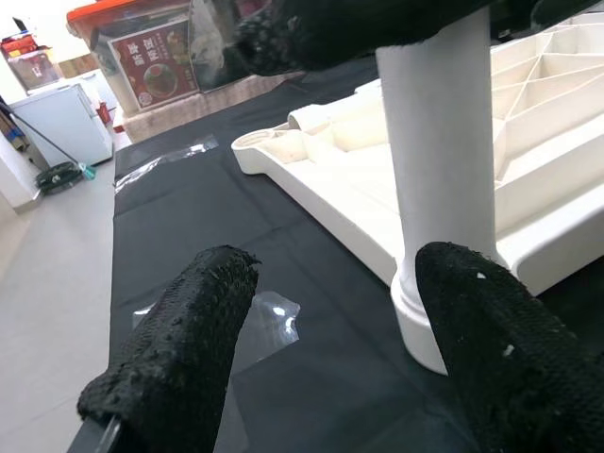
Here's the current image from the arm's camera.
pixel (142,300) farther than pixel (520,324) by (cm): 25
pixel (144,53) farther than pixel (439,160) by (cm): 87
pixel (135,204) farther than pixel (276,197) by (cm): 10
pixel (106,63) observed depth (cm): 100
